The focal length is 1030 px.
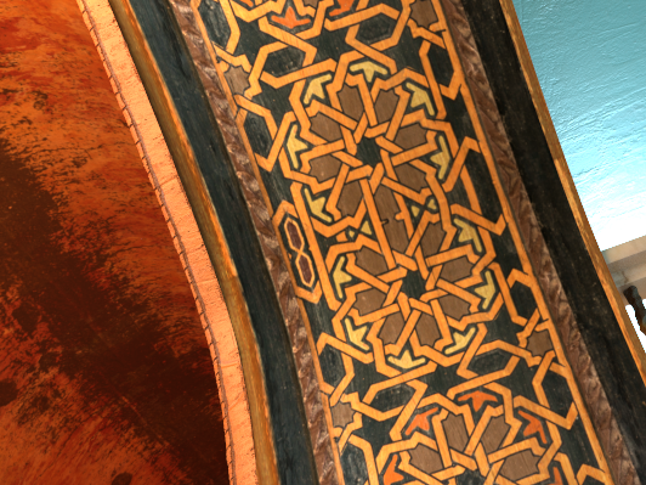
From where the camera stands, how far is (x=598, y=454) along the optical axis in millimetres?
2653

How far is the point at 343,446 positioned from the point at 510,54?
129cm

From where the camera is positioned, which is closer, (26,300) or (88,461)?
(26,300)

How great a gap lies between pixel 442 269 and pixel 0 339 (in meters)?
3.24

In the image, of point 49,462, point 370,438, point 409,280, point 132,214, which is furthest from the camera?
point 49,462

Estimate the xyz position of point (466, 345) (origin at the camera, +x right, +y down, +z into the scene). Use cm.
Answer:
(43, 30, 303)

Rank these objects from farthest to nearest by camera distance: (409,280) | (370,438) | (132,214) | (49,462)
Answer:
(49,462), (132,214), (409,280), (370,438)

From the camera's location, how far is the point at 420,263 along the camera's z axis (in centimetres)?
321

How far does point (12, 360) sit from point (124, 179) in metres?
1.21

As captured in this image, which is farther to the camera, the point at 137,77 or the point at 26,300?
the point at 26,300

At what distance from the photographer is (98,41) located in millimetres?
3287

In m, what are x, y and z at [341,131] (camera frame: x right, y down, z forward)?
(0.06, -0.34, 3.27)

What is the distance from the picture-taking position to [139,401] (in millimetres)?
6543

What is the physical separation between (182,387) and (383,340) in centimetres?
372

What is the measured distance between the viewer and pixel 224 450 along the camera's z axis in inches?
283

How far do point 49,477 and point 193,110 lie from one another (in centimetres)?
353

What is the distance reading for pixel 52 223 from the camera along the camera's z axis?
556cm

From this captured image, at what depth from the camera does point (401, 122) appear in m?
3.25

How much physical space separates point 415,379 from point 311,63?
103 cm

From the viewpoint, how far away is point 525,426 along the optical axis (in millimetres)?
2785

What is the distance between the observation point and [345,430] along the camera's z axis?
2.99 m

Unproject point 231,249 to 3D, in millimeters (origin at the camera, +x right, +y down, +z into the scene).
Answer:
(-271, 23, 3333)

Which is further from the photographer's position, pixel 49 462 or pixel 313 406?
pixel 49 462
